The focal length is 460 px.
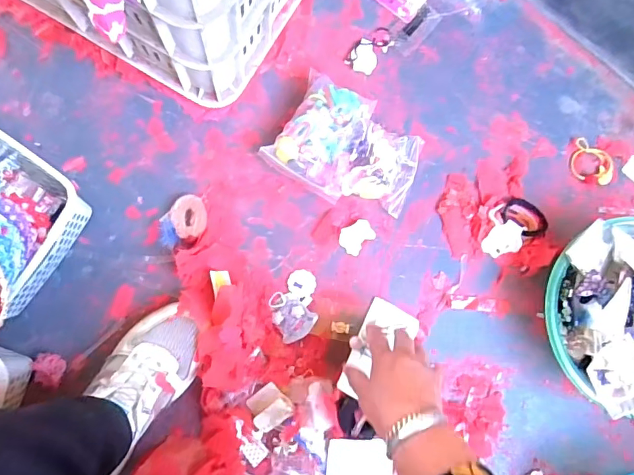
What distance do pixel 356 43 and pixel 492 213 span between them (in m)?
0.296

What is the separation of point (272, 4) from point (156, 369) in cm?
45.7

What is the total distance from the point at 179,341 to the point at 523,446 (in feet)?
1.493

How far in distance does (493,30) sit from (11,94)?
2.136 feet

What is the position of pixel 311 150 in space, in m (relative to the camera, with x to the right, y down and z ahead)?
(-0.007, -0.108, 0.563)

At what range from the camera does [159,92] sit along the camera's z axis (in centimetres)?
58.9

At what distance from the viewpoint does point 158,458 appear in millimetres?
529

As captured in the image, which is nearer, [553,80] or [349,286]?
[349,286]

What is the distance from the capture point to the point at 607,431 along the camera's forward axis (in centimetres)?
60.8

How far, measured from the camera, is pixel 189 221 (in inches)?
22.16

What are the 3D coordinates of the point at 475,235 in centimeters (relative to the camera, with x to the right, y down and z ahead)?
(21.2, -0.3, 61.2)

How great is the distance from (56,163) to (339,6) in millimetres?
423

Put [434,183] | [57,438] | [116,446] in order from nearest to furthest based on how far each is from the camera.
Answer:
1. [57,438]
2. [116,446]
3. [434,183]

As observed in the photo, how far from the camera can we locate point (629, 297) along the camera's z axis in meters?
0.531

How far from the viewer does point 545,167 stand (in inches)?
25.51

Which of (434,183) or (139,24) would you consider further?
(434,183)

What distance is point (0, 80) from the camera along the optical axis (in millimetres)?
568

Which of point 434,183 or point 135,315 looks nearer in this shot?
point 135,315

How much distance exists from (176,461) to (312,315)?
0.230m

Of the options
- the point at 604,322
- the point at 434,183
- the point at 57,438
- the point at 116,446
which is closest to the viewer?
the point at 57,438

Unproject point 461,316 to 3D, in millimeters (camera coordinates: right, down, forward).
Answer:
(191, 105, 603)

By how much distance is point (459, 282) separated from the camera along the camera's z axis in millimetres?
614

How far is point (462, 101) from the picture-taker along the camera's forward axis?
64.6 cm
